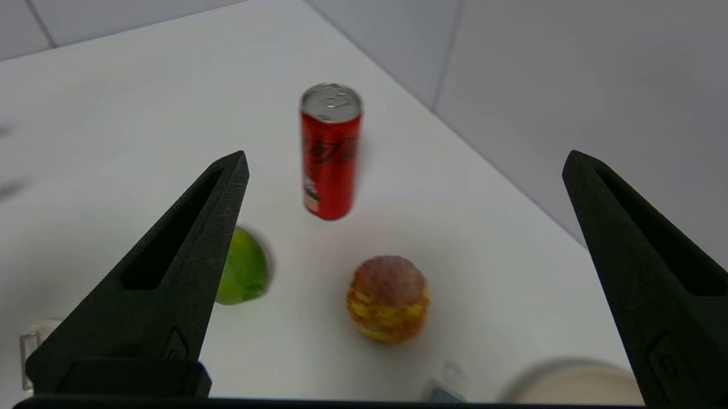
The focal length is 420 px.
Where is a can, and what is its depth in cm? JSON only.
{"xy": [329, 101], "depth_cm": 37.3}
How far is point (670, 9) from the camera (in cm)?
33.2
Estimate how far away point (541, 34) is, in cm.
43.3
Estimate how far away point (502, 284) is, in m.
0.460
